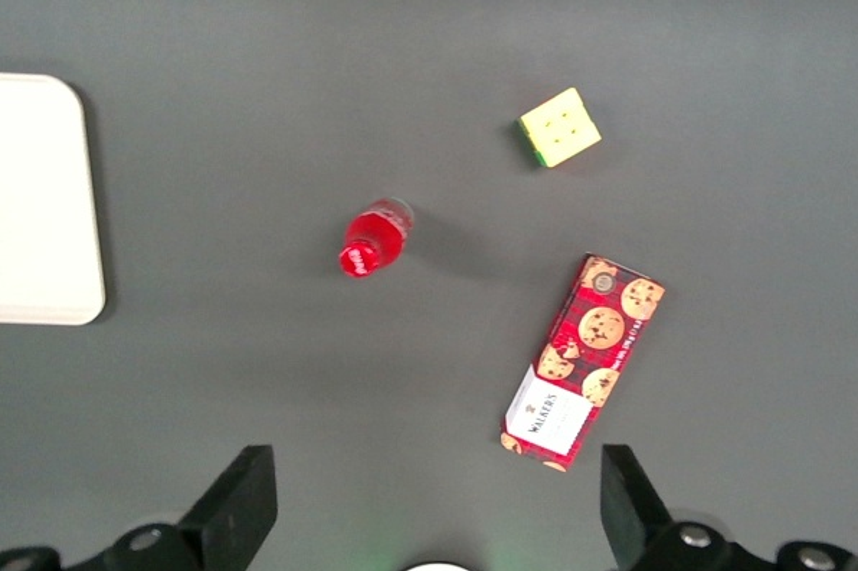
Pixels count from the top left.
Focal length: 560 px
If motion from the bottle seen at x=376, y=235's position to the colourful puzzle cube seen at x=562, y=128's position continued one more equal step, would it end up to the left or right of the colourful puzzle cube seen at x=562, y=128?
right
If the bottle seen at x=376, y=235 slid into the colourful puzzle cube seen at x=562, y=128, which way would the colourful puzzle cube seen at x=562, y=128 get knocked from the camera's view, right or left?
right
